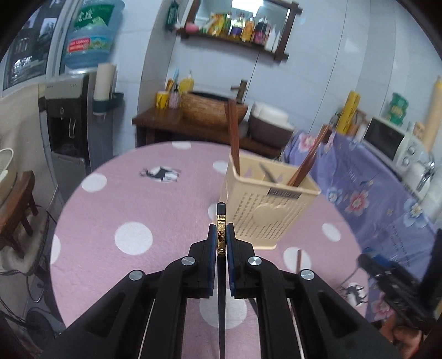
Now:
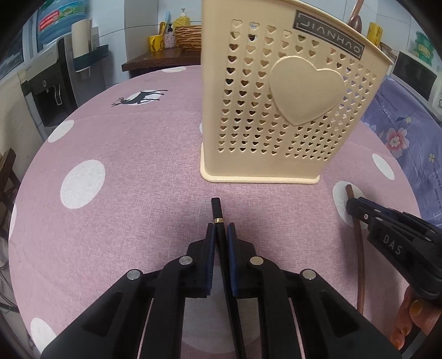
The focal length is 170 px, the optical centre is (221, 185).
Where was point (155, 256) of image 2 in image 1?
hidden
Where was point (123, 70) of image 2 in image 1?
[132, 123]
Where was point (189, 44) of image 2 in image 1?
[192, 114]
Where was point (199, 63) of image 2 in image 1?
[198, 134]
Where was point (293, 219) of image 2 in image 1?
hidden
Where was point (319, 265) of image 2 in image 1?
hidden
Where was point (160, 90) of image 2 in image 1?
[175, 170]
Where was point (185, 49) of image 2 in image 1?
[187, 118]
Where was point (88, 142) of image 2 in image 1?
[129, 206]
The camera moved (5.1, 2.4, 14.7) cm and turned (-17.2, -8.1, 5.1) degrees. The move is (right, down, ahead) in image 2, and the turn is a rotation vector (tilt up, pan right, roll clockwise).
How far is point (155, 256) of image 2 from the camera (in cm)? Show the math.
Same point in image 1: hidden, so can't triangulate
Depth: about 11.3 cm
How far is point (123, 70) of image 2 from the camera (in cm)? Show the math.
Same point in image 1: (132, 123)
Lens distortion: too large to triangulate
Depth: about 52.7 cm
